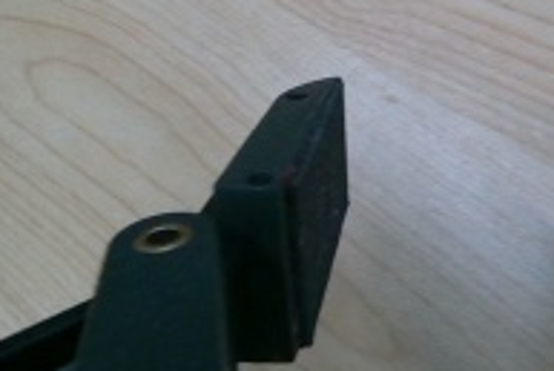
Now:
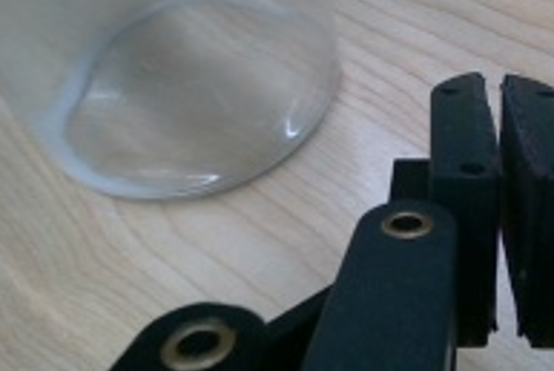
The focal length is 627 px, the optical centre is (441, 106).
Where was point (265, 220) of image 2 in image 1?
[135, 89]
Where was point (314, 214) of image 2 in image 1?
[188, 84]
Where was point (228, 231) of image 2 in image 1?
[94, 99]
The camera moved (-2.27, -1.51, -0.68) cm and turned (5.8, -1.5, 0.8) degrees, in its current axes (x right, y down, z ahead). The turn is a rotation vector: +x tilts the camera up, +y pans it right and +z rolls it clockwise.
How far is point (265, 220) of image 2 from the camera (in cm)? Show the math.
In image 1: (135, 89)
Lens distortion: small
Without the rotation = (135, 89) rotated by (-5.8, 1.5, -0.8) degrees = (155, 157)
Parallax in x = 155 − 265 = -110 px
Pixels from centre = 155 − 441 = -286 px
Depth = (focal length × move right − pixels from centre × move ahead) ÷ parallax = (627 × (-2.27) − (-286) × (-0.68)) ÷ (-110) = (-1423.29 − 194.48) ÷ (-110) = -1617.77 ÷ (-110) = 14.7 cm
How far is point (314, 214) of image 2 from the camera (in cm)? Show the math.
In image 1: (188, 84)
Lens distortion: small
Without the rotation = (188, 84) rotated by (-5.8, 1.5, -0.8) degrees = (207, 151)
Parallax in x = 207 − 314 = -107 px
Pixels from centre = 207 − 441 = -234 px
Depth = (focal length × move right − pixels from centre × move ahead) ÷ parallax = (627 × (-2.27) − (-234) × (-0.68)) ÷ (-107) = (-1423.29 − 159.12) ÷ (-107) = -1582.41 ÷ (-107) = 14.8 cm
